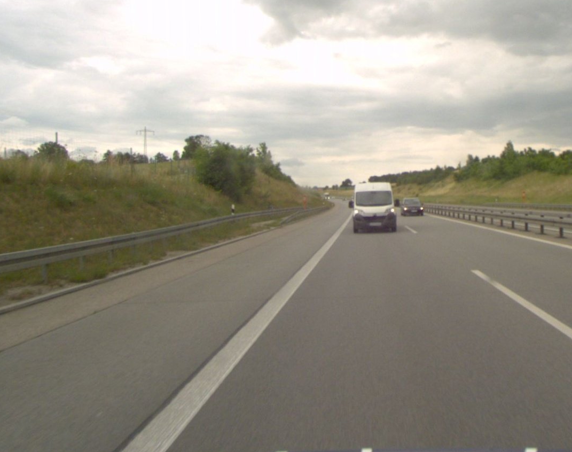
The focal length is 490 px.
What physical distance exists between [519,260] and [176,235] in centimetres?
1115

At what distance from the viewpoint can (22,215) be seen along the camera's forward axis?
1343 centimetres

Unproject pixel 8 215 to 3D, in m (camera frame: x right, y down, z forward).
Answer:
(-6.44, -0.28, 12.98)

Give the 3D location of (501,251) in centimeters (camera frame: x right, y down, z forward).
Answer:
(641, 76, 1353)

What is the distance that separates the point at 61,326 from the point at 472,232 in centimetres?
1760

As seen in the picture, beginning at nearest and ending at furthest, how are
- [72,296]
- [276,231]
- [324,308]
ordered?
[324,308]
[72,296]
[276,231]

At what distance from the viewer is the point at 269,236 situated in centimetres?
2417

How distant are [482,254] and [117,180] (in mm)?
14504

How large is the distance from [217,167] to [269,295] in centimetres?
3178

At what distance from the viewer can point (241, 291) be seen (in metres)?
9.58

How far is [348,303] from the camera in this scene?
7.87 meters

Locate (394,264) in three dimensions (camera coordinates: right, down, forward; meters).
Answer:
(2.80, 0.97, 11.99)

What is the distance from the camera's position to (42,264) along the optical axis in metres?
9.92

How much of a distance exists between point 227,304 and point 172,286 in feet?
8.51

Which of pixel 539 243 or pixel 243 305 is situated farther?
pixel 539 243

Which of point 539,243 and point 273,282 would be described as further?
point 539,243

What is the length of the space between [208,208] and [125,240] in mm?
15415

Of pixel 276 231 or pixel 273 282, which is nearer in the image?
pixel 273 282

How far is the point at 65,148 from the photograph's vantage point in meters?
17.3

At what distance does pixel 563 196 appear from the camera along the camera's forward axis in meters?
55.2

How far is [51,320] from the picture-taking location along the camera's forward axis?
808cm

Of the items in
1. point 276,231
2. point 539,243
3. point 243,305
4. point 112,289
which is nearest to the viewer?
point 243,305

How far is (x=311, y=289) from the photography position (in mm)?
9345
